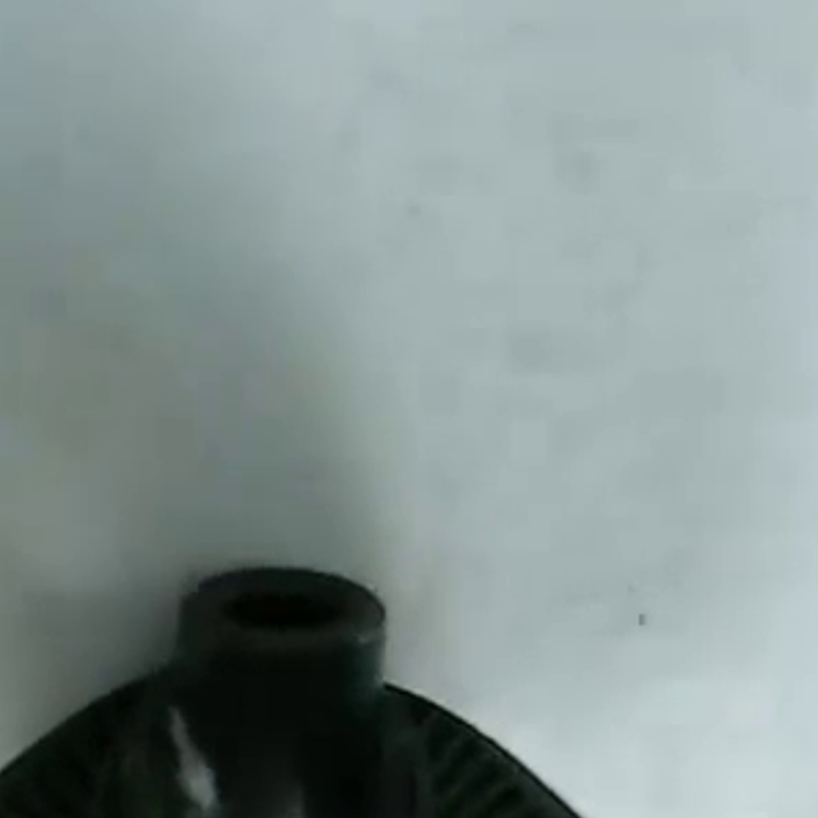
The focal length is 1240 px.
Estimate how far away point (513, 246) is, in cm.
11.0
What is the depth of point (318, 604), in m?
0.11
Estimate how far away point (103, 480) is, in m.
0.10
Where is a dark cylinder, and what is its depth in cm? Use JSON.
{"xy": [276, 673], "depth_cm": 9.8}
